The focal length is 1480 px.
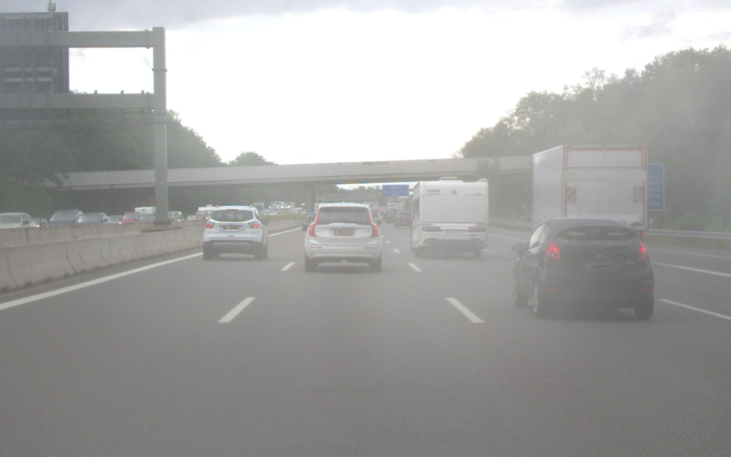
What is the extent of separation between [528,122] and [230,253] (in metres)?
9.52

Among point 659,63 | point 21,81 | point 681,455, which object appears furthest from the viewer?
point 21,81

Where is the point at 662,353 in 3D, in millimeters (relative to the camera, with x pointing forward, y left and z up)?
(16108, -3239, -1355)

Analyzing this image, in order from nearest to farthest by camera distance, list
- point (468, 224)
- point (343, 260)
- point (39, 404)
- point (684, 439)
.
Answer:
point (684, 439), point (39, 404), point (343, 260), point (468, 224)

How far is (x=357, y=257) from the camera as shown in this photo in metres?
35.1

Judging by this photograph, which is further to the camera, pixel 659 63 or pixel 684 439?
pixel 659 63

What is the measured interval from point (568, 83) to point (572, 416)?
31.8 metres

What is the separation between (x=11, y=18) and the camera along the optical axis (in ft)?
230

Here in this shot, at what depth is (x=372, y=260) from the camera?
35307 millimetres

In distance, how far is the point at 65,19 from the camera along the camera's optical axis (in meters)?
71.2

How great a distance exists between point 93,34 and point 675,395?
59120 millimetres

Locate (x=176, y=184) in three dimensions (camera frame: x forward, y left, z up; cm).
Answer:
(6889, 883, 203)

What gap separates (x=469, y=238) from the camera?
154 feet

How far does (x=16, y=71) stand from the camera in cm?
7046

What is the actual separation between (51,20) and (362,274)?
40488 millimetres

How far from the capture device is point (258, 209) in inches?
1722

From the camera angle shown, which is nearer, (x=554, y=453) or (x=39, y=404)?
(x=554, y=453)

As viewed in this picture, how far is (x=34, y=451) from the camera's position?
9.35 meters

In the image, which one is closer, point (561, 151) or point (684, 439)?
point (684, 439)

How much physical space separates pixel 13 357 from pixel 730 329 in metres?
9.66

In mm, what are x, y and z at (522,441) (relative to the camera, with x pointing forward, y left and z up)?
(9823, -1047, -1403)

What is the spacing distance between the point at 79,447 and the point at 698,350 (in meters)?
9.00

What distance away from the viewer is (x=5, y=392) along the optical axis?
12318mm
